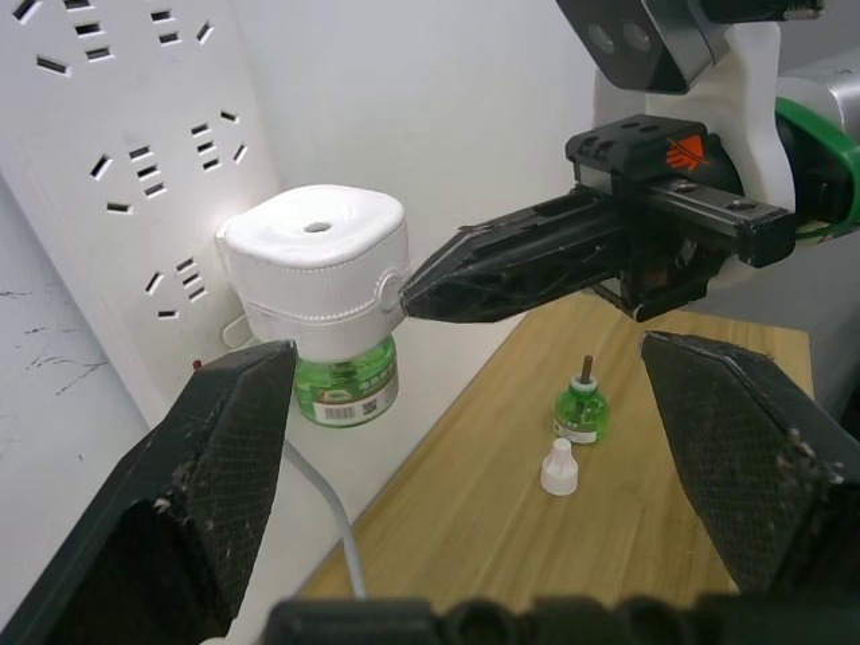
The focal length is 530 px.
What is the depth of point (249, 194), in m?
0.209
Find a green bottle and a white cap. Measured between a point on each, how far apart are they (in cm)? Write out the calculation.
Green bottle: pixel (581, 406), depth ≈ 42.0 cm
White cap: pixel (559, 476), depth ≈ 39.4 cm
Gap in the image plane ≈ 5.3 cm
Depth gap = 42.0 - 39.4 = 2.6 cm
Straight-line distance = √(gap in the image plane² + depth gap²) = √(5.3² + 2.6²) = 5.9 cm
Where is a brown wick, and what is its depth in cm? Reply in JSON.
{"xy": [583, 379], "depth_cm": 41.3}
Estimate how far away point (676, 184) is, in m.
0.155
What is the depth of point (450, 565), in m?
0.358
